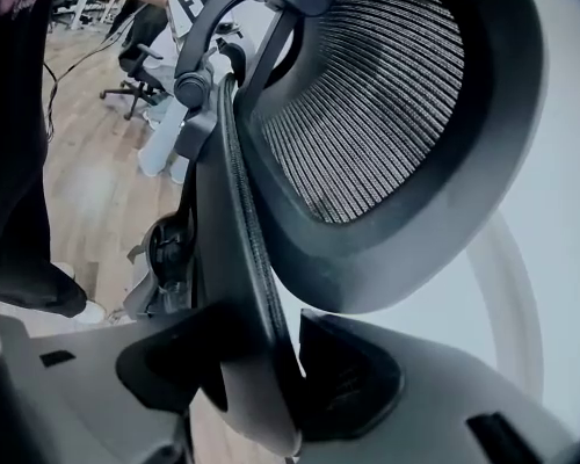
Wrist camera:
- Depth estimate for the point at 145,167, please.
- Roughly 96 cm from the viewpoint.
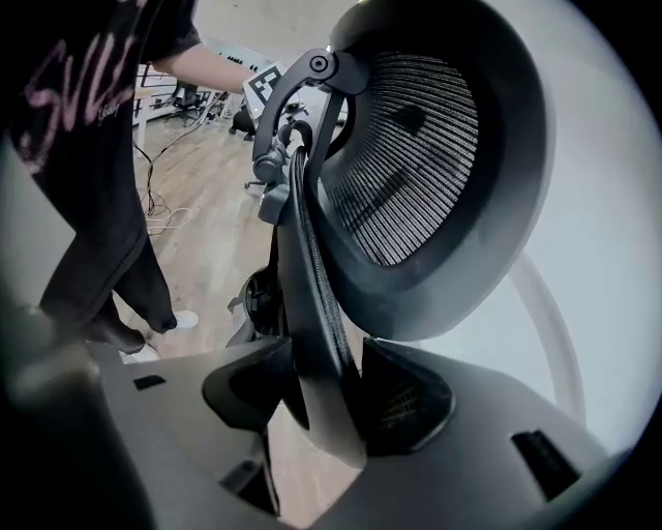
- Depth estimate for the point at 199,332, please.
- Roughly 71 cm from the viewpoint.
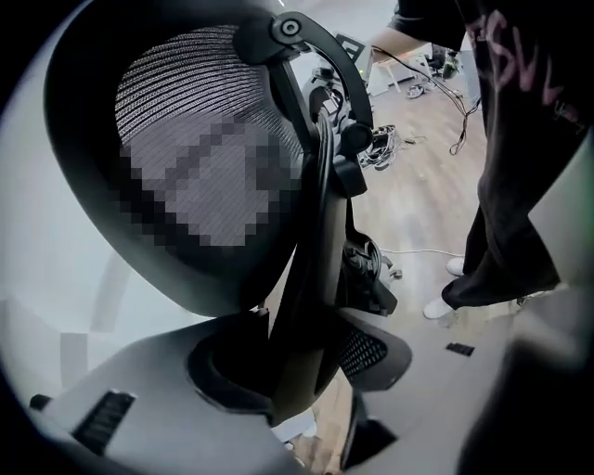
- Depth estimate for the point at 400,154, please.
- Roughly 124 cm from the viewpoint.
